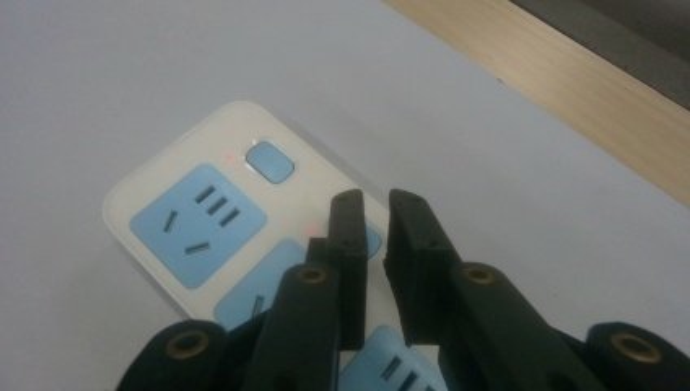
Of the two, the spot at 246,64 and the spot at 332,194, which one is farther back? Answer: the spot at 246,64
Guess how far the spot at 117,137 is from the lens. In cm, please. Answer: 16.3 centimeters
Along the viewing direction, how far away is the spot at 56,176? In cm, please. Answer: 15.3 centimeters
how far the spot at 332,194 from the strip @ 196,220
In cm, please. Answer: 4.8 centimeters
